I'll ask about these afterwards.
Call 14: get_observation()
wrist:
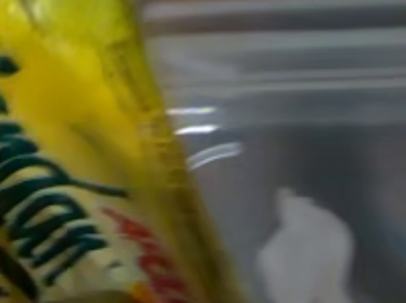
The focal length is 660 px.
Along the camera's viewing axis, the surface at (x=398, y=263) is 16.8 cm out.
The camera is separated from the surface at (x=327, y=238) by 17.0 cm.
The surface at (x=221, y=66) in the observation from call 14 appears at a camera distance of 17.5 cm.
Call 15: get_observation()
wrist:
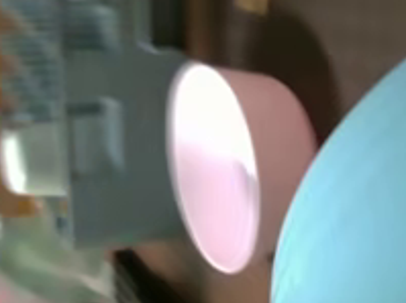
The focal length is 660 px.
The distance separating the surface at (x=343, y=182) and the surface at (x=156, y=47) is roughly 43.7 cm.
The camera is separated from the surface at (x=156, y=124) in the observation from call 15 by 53.0 cm.
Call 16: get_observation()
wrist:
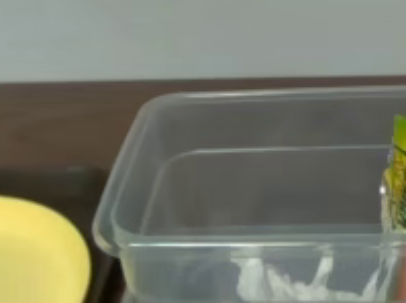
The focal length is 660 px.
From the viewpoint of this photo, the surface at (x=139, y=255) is 24.7 cm away.
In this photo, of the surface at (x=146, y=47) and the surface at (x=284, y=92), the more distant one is the surface at (x=146, y=47).
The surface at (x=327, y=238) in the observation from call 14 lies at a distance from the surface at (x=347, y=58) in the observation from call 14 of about 4.7 cm.
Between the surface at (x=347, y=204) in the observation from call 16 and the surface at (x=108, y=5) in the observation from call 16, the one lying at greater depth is the surface at (x=108, y=5) in the observation from call 16.
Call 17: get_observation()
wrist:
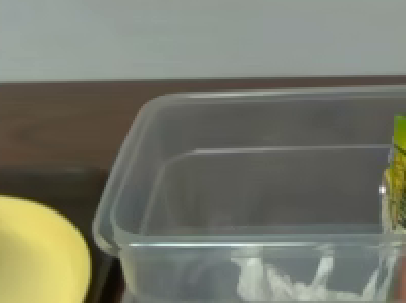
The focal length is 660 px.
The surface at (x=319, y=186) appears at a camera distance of 36.5 cm.
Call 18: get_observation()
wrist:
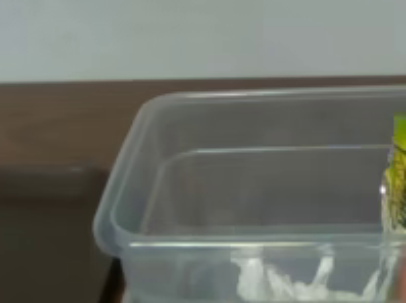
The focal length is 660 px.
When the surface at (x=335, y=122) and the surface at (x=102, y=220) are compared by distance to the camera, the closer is the surface at (x=102, y=220).
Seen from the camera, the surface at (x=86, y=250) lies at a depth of 40.6 cm.
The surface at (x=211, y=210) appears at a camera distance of 37.8 cm.
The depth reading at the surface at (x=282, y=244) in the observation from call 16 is 23.8 cm.
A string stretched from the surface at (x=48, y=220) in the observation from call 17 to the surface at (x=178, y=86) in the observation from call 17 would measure 24.7 cm.
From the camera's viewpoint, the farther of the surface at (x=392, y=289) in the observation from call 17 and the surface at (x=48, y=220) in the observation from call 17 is the surface at (x=48, y=220) in the observation from call 17.
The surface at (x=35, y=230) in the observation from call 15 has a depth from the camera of 116.5 cm.
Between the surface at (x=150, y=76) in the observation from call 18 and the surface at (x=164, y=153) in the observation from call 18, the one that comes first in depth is the surface at (x=164, y=153) in the observation from call 18.
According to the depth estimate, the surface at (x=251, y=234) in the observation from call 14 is 17.3 cm from the camera.
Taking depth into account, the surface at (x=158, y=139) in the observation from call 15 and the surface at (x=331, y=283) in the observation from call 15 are 46.0 cm apart.
